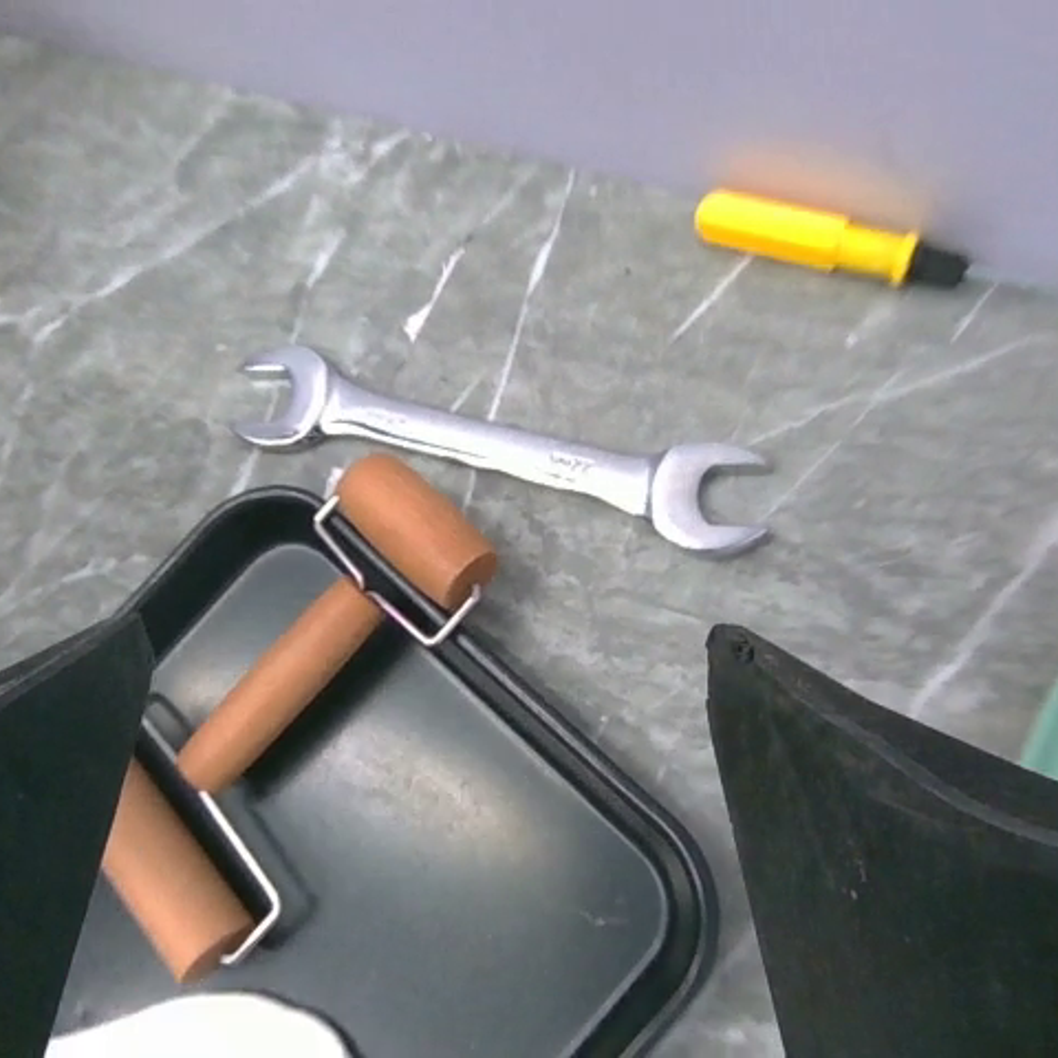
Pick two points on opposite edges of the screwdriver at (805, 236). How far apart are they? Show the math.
Actual size ≈ 10.1 cm
Edge pixels: (695, 212), (966, 271)
Size in pixels = √((966 − 695)² + (271 − 212)²) = 277 px
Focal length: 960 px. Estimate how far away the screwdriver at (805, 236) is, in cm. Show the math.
Depth = focal length × actual size ÷ size in pixels = 960 × 10.1 ÷ 277 = 35.0 cm
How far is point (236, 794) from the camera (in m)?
0.362
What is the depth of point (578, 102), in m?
0.373
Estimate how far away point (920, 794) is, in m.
0.081
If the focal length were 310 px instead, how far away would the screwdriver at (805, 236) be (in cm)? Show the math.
Depth = focal length × actual size ÷ size in pixels = 310 × 10.1 ÷ 277 = 11.3 cm
